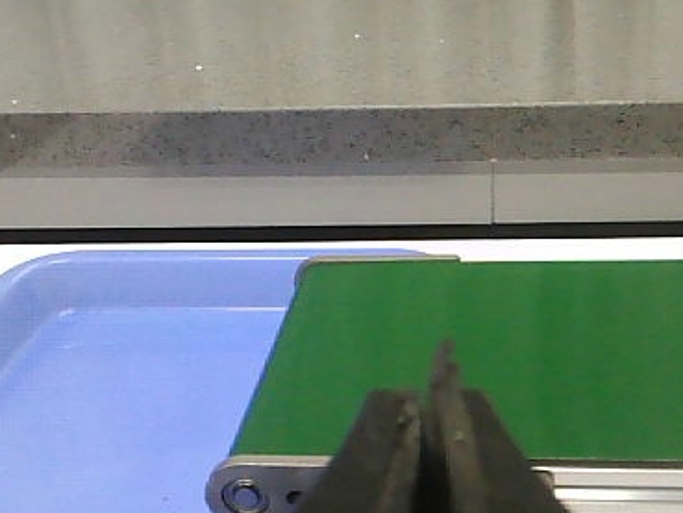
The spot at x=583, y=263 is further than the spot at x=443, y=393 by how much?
305 millimeters
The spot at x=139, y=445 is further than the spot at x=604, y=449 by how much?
133 millimeters
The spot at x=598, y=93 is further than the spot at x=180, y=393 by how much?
114 millimeters
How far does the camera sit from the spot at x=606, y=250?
580 millimeters
